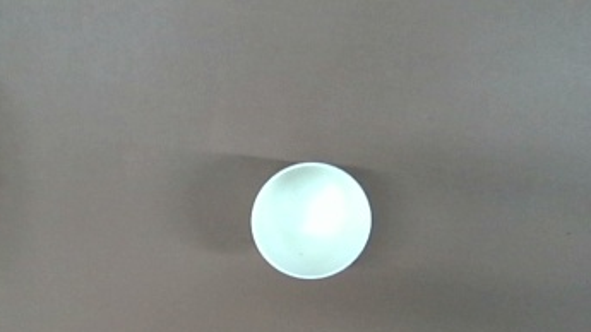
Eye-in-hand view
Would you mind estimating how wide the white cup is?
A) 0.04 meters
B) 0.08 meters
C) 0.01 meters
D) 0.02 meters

B

